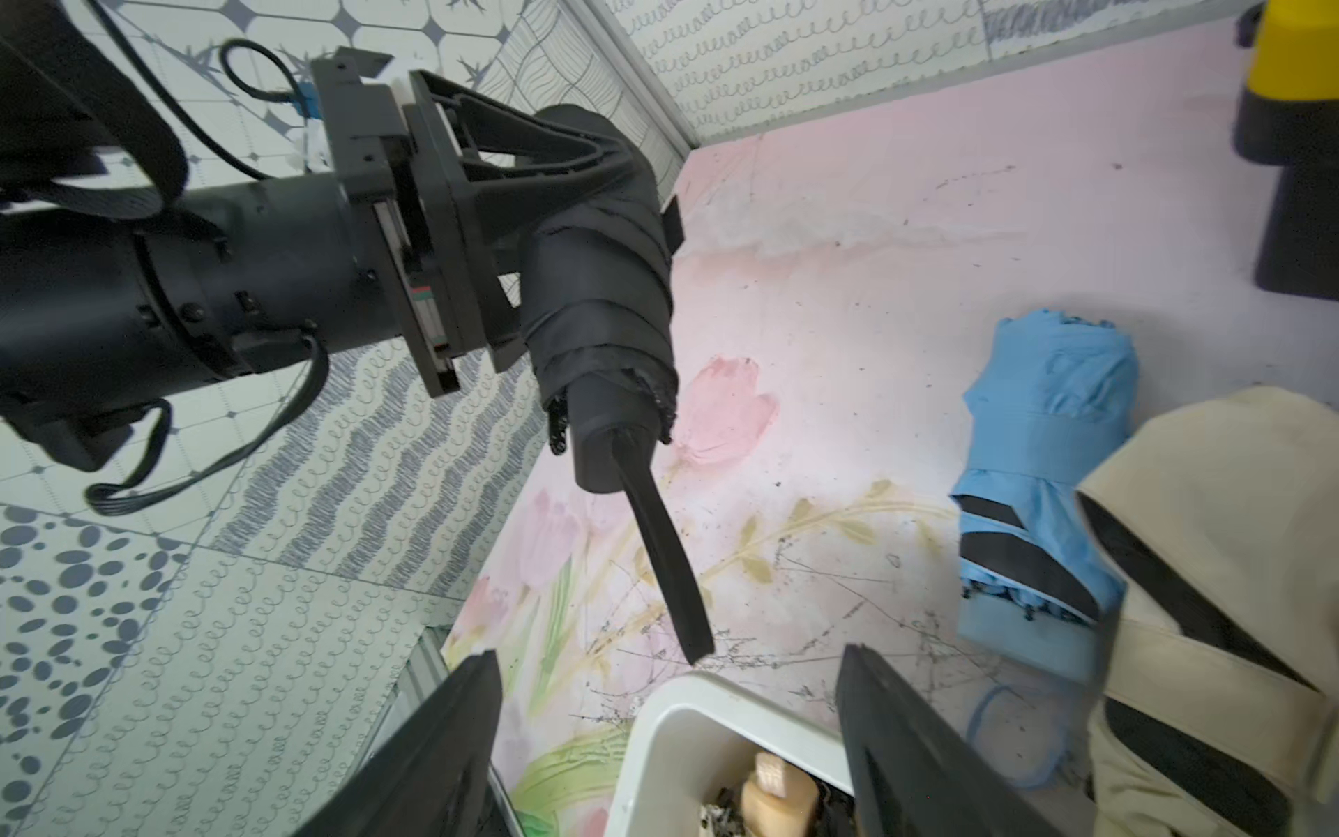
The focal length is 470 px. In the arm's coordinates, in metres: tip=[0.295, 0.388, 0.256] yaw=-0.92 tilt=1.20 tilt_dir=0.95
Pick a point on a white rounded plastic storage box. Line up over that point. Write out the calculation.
White rounded plastic storage box: at (704, 722)
Where the gripper would land: (940, 739)
Error right in the picture: about -0.062 m
Error up in the picture: about 0.002 m
Picture right, in the arm's axes = (cos(yaw), sin(yaw)) = (cos(-0.92), sin(-0.92)) = (0.606, -0.796)
Picture up, in the arm's axes = (-sin(yaw), cos(yaw)) = (0.796, 0.606)
Move = error right * picture right + error up * picture up = -0.062 * (0.606, -0.796) + 0.002 * (0.796, 0.606) = (-0.036, 0.051) m
Target = tip + move = (0.295, 0.388) + (-0.036, 0.051) = (0.259, 0.439) m
Length of the move = sqrt((-0.036)^2 + 0.051^2) = 0.062 m
Lined up before moving (within 0.02 m)? 0.062 >= 0.02, so no
